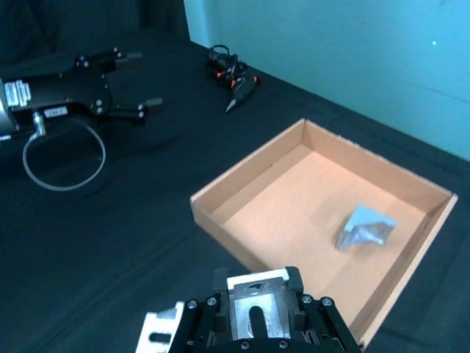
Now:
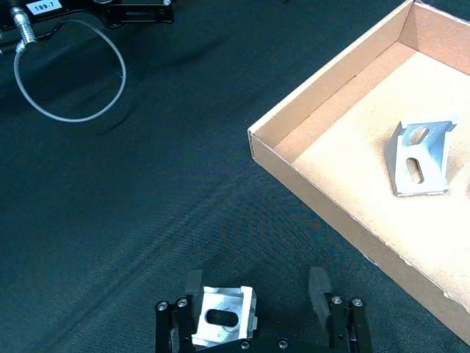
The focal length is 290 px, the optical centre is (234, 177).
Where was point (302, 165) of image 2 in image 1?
[230, 226]
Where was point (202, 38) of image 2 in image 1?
[165, 134]
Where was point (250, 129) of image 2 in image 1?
[191, 198]
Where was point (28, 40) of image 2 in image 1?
[41, 134]
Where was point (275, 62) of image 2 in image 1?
[216, 154]
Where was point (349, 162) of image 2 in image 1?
[263, 223]
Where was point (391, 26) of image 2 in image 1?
[292, 134]
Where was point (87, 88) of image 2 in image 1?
[70, 166]
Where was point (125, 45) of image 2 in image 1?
[105, 136]
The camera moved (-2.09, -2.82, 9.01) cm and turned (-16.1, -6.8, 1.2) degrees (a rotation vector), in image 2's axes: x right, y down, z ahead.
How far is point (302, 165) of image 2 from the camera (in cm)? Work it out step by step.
Match in image 1: (230, 226)
Lens distortion: small
Corrected for the turn = (230, 226) rotated by (16.1, 6.8, -1.2) degrees = (265, 144)
Disparity in x = 265 - 302 = -37 px
Pixels from centre = 265 - 234 = 31 px
Depth = (focal length * move right - pixels from centre * move ahead) / disparity = (290 * (-2.09) - 31 * 9.01) / (-37) = (-606.1 - 279.31) / (-37) = -885.41 / (-37) = 23.9 cm
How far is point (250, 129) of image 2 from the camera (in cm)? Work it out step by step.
Match in image 1: (191, 198)
Lens distortion: small
Corrected for the turn = (191, 198) rotated by (16.1, 6.8, -1.2) degrees = (225, 116)
Disparity in x = 225 - 250 = -25 px
Pixels from centre = 225 - 234 = -9 px
Depth = (focal length * move right - pixels from centre * move ahead) / disparity = (290 * (-2.09) - (-9) * 9.01) / (-25) = (-606.1 - (-81.09)) / (-25) = -525.01 / (-25) = 21.0 cm
